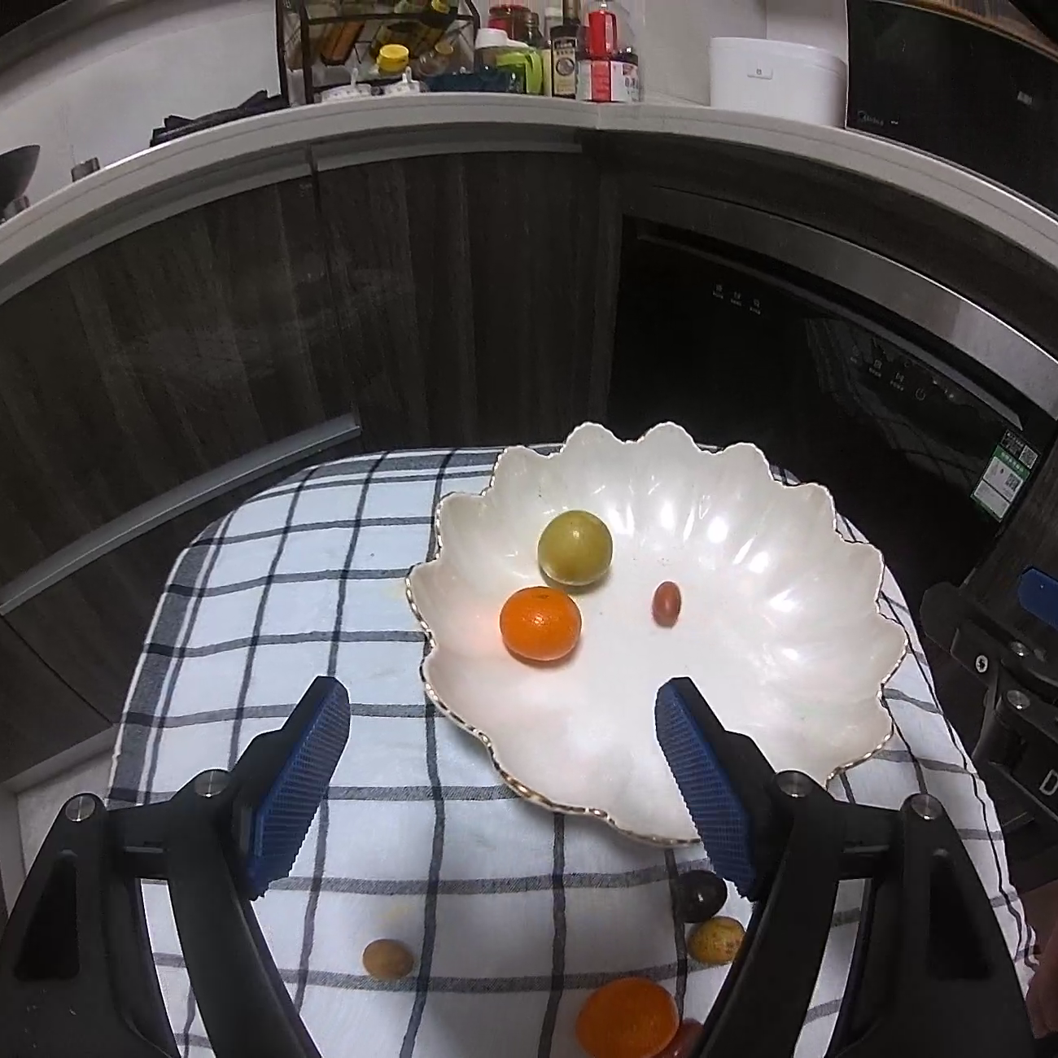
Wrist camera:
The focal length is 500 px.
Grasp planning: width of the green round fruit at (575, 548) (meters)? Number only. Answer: 0.047
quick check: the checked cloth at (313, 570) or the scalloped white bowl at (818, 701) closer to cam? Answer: scalloped white bowl
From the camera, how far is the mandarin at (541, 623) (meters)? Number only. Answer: 0.271
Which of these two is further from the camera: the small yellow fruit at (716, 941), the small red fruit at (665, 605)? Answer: small red fruit
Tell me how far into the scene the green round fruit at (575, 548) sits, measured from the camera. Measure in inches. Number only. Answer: 11.8
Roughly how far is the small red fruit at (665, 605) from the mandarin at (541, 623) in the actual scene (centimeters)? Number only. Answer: 8.6
